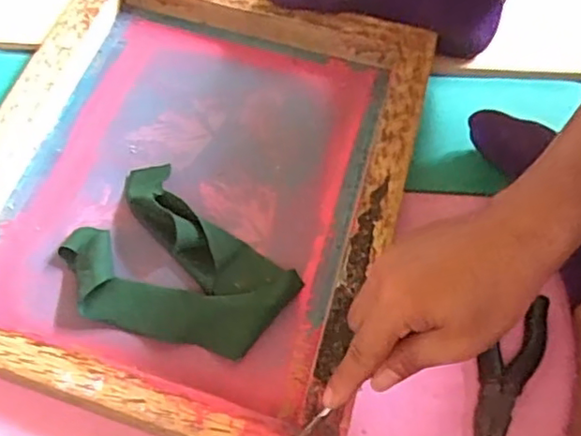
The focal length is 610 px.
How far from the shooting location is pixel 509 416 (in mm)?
475

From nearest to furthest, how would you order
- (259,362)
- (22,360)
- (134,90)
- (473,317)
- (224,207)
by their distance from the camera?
1. (473,317)
2. (22,360)
3. (259,362)
4. (224,207)
5. (134,90)

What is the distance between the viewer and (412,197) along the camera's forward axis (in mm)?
586

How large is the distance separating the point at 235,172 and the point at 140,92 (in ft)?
0.444

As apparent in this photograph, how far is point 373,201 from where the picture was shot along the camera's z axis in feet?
1.784

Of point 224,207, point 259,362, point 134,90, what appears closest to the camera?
point 259,362

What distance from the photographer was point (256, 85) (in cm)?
63.6

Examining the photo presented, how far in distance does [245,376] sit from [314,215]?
16.4cm

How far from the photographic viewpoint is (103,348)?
47.0 cm

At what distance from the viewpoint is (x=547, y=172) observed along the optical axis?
0.398 metres

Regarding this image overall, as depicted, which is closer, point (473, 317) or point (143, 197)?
point (473, 317)

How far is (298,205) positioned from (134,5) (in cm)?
29.3

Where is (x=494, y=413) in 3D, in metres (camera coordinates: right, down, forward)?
(0.150, 0.147, 0.475)

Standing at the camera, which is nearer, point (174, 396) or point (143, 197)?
point (174, 396)

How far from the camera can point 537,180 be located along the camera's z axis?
15.77 inches

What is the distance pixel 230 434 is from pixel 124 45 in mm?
425

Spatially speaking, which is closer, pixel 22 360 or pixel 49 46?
pixel 22 360

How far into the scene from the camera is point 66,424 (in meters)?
0.430

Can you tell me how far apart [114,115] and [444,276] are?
0.365 meters

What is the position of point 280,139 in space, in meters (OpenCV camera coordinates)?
(-0.012, -0.076, 0.610)

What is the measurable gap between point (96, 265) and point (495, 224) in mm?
296

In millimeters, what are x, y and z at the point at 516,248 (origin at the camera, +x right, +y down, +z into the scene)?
(131, 19, 386)

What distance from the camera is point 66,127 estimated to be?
22.90 inches
